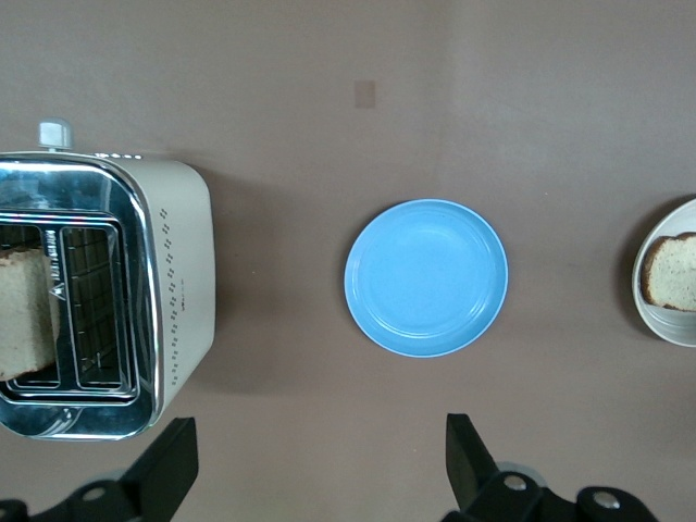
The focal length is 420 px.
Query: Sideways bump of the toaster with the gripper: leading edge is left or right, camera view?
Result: Left.
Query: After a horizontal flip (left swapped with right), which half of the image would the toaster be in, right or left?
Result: Right.
